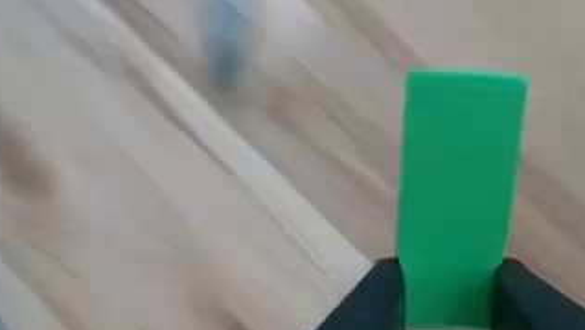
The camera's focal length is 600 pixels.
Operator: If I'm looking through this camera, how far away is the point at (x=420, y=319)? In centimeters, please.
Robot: It's 10.2 centimeters away.
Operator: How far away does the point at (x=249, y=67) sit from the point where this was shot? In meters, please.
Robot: Close to 0.189 meters.
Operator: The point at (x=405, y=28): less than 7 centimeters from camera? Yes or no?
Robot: no
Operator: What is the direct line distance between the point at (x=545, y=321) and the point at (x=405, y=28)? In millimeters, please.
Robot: Roughly 111 millimeters.
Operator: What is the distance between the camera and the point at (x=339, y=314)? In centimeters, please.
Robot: About 8.2 centimeters from the camera.
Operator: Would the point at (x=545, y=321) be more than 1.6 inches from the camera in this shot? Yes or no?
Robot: yes
